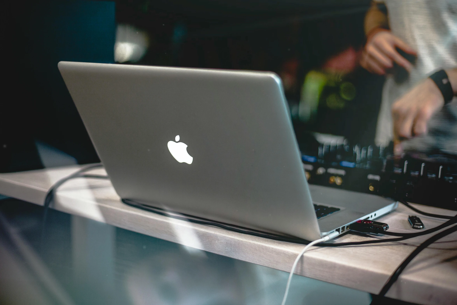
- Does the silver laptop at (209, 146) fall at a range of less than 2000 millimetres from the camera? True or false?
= True
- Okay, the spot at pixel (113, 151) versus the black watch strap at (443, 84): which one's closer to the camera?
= spot at pixel (113, 151)
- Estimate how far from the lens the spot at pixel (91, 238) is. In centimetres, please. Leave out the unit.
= 90.8
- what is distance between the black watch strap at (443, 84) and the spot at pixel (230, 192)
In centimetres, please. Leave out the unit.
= 51.4
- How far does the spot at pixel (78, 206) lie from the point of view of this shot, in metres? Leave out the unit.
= 0.780
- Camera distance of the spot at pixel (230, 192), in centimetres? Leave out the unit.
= 64.4
